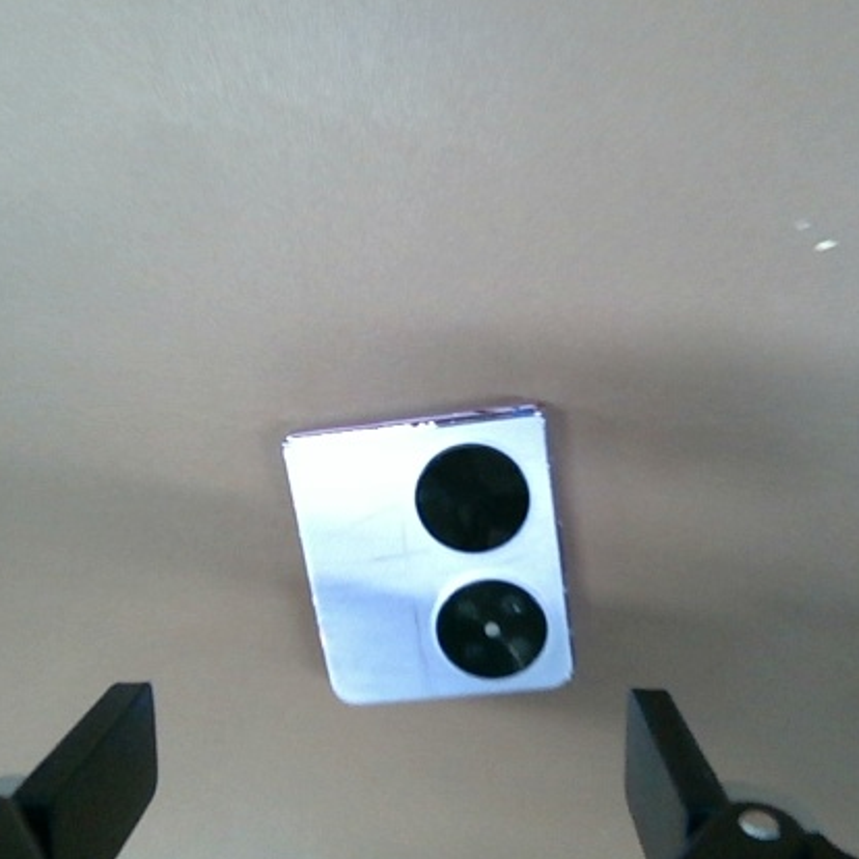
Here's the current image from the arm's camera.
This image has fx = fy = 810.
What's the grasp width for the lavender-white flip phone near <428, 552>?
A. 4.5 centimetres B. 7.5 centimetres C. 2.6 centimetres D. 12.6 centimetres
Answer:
B.
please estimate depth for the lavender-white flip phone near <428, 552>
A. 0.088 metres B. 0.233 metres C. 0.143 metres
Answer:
B.
